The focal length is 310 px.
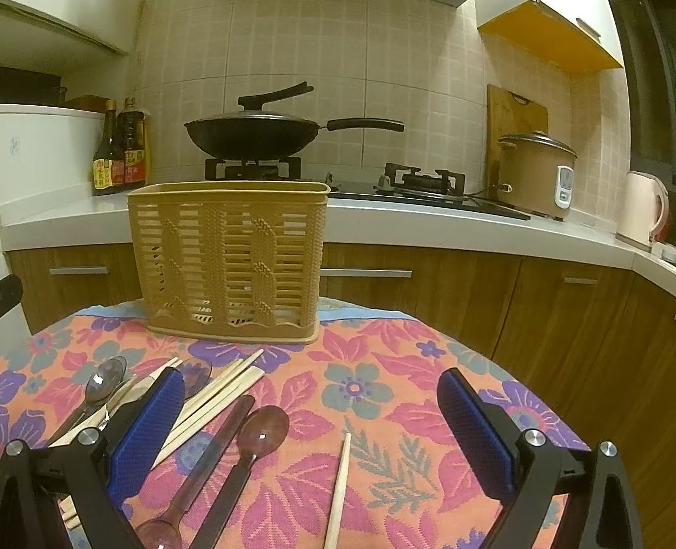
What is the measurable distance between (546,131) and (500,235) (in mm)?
945

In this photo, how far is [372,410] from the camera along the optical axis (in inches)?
8.55

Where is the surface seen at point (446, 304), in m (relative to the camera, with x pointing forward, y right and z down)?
(0.502, 0.186, 0.049)

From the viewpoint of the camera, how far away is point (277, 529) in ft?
0.40

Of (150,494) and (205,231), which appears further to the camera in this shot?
(205,231)

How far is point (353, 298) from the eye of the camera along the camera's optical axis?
468 millimetres

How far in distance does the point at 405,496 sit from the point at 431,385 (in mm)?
115

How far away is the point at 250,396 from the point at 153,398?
154mm

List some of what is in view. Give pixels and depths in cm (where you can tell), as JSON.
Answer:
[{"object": "stove", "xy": [254, 171], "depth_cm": 63.7}, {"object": "rice cooker", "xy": [537, 173], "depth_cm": 71.4}, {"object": "kettle", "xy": [643, 211]}, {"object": "flowered table", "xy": [415, 414], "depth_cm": 21.7}, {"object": "kitchen counter", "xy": [415, 223], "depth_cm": 42.2}, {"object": "tan slotted utensil basket", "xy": [229, 263], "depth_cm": 25.6}]

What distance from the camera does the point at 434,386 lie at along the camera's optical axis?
0.812 feet

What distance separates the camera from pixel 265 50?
30.75 inches

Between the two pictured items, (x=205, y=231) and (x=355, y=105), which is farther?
(x=355, y=105)

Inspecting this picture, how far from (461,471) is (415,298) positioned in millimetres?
338

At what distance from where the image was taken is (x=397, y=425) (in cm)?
20.5

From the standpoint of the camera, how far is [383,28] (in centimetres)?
79.3

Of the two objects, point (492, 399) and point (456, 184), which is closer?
point (492, 399)

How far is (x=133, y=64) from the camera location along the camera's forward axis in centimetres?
69.8

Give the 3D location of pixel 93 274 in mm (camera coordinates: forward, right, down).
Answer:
(392, -403, -5)
